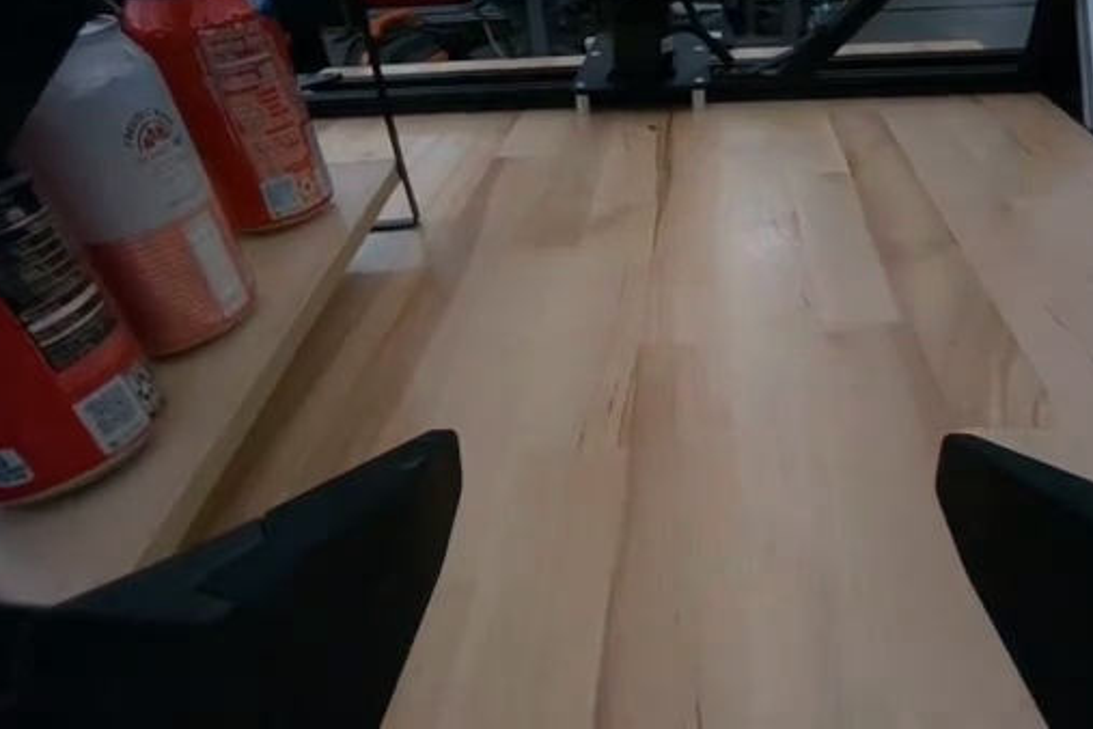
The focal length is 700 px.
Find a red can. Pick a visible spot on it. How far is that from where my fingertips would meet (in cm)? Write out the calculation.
Where the fingertips would meet: pixel (707, 469), depth: about 11.0 cm
Red can: pixel (57, 402), depth: about 20.9 cm
Ahead = object depth - fingertip depth = 20.9 - 11.0 = 9.9 cm
Right of the fingertips: about -18.7 cm
Down from the fingertips: about -0.2 cm
Total distance = sqrt(ahead^2 + right^2 + down^2) = sqrt(9.9^2 + (-18.7)^2 + (-0.2)^2) = 21.2 cm
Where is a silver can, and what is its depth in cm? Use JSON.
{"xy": [108, 149], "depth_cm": 24.1}
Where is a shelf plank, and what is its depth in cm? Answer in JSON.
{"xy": [46, 548], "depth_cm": 20.9}
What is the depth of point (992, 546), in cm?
9.3
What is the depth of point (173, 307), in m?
0.275
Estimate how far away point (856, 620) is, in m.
0.228
